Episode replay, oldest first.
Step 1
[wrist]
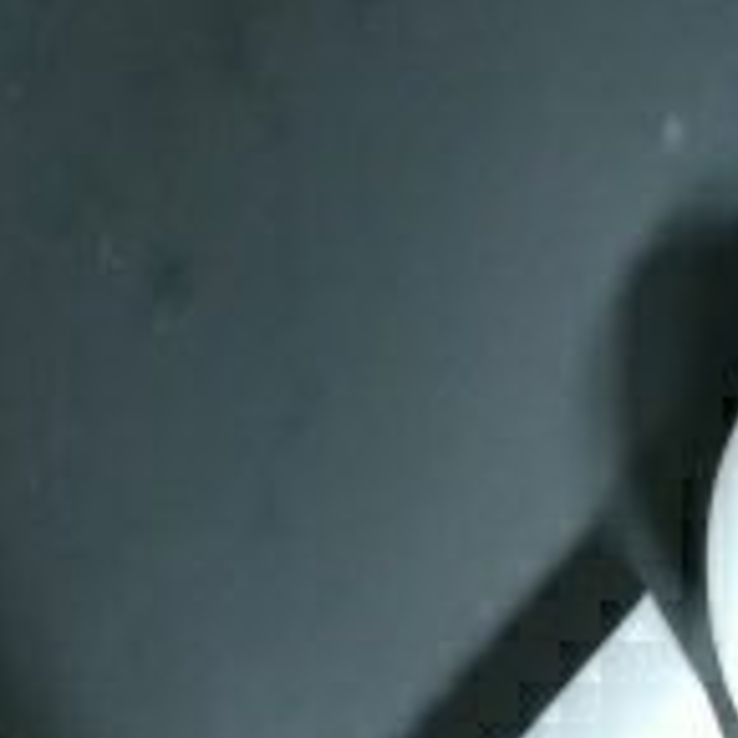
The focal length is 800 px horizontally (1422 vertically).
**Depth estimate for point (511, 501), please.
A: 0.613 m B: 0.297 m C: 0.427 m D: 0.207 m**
D: 0.207 m

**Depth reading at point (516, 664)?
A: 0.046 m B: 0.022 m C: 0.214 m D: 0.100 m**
C: 0.214 m

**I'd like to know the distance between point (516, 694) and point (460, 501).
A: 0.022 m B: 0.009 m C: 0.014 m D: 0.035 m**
D: 0.035 m

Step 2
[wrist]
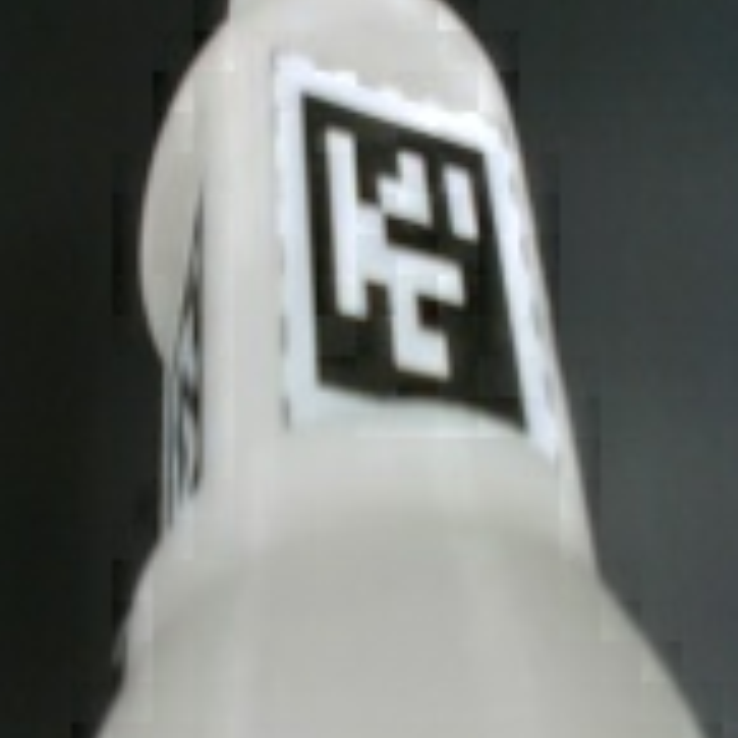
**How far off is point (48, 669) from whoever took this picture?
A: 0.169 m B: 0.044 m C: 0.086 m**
A: 0.169 m

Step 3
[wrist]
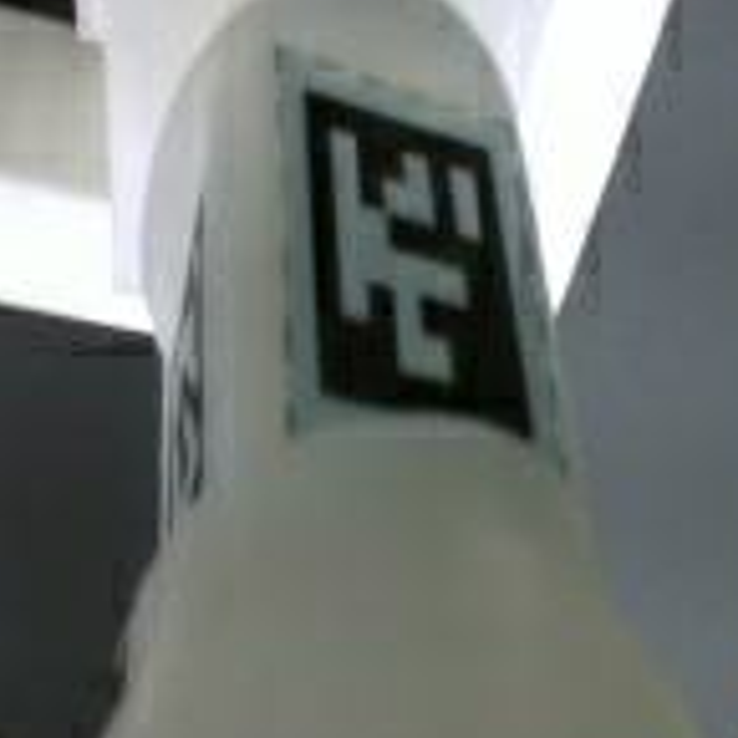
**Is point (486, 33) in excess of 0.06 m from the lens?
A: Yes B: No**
A: Yes

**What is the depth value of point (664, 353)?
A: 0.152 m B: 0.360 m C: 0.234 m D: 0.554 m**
C: 0.234 m

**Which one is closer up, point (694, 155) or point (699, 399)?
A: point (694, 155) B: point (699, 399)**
A: point (694, 155)

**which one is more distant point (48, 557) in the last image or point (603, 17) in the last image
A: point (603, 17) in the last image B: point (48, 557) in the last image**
B: point (48, 557) in the last image

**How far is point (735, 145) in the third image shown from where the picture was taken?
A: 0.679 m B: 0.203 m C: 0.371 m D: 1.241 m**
B: 0.203 m

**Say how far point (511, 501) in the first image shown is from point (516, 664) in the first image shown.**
0.026 m

